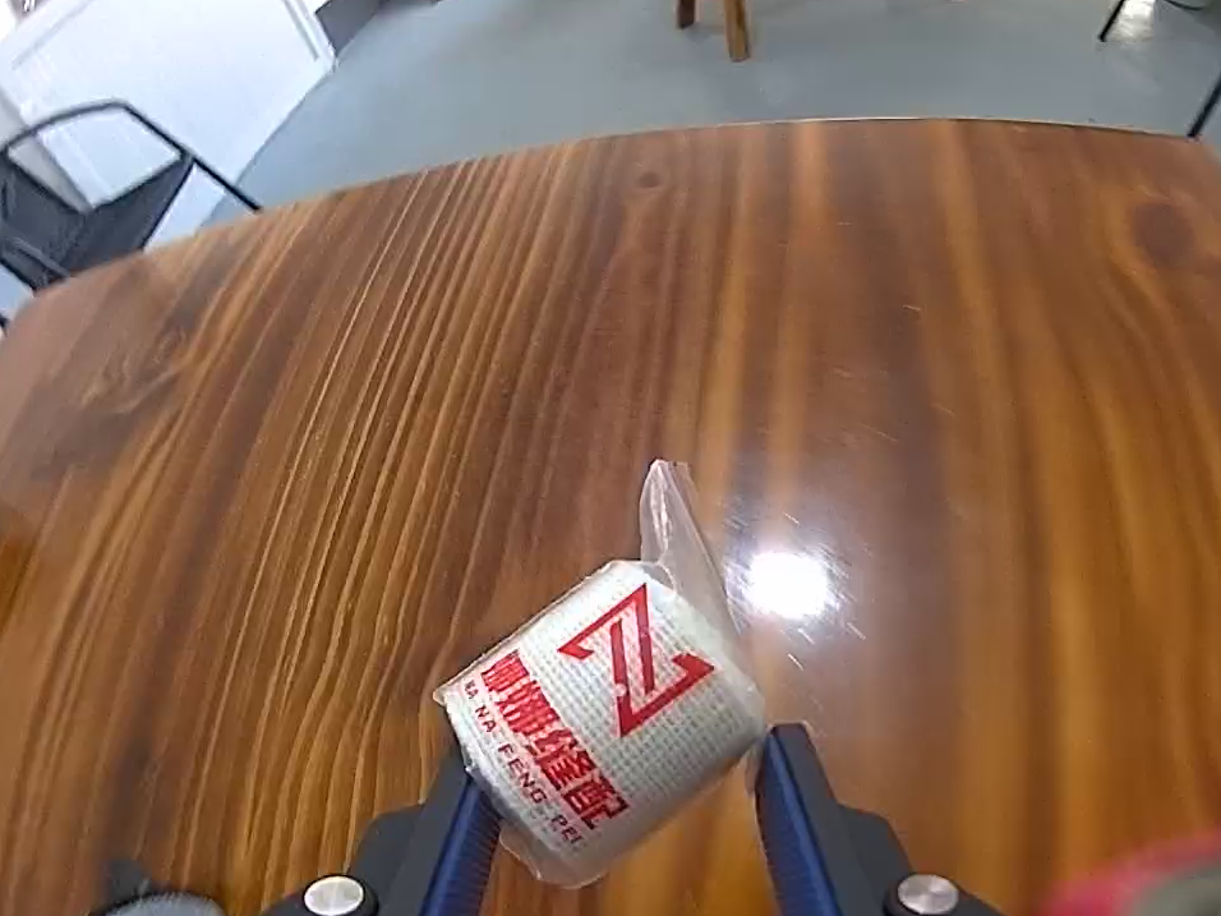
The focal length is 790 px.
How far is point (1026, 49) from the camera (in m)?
1.591
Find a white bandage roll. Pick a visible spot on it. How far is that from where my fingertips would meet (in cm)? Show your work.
Where the fingertips would meet: pixel (631, 760), depth ≈ 12.9 cm
White bandage roll: pixel (599, 723), depth ≈ 10.5 cm
Forward = object depth - fingertip depth = 10.5 - 12.9 = -2.4 cm
Right of the fingertips ≈ -0.5 cm
Down from the fingertips ≈ -1.2 cm
Total distance = sqrt(forward^2 + right^2 + down^2) = sqrt((-2.4)^2 + (-0.5)^2 + (-1.2)^2) = 2.7 cm
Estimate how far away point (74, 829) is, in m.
0.279
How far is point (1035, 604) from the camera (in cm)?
23.3
